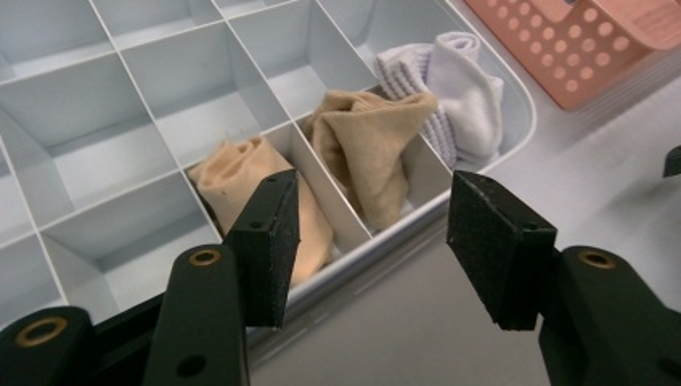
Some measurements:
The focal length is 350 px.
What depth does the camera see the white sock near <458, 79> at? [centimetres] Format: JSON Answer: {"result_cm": 19.2}
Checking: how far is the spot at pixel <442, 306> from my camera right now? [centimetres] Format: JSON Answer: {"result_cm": 21.6}
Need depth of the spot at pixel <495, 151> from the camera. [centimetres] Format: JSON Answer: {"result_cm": 18.5}
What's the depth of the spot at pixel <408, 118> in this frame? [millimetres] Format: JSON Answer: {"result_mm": 173}
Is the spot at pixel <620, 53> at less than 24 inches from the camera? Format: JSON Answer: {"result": true}
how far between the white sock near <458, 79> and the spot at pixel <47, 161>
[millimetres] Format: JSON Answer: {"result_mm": 236}
